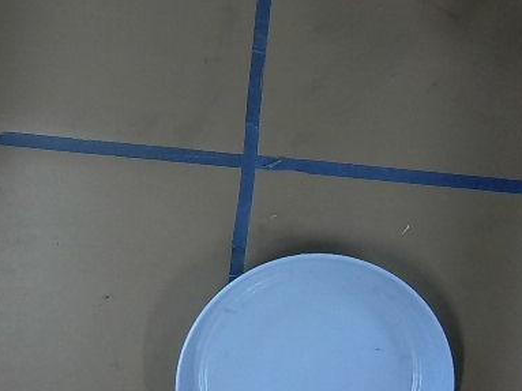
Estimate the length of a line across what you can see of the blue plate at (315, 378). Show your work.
True size ≈ 20.1 cm
Edge pixels: (176, 386), (454, 386)
Size in the image = 454 - 176 = 278 px
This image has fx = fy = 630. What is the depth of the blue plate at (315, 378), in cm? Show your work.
Distance = focal length · true size / size in the image = 630 · 20.1 / 278 = 45.6 cm
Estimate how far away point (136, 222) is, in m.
0.461
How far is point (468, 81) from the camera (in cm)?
44.8
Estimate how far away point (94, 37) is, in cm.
44.2
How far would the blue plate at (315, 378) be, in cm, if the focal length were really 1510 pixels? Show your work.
Distance = focal length · true size / size in the image = 1510 · 20.1 / 278 = 109.2 cm
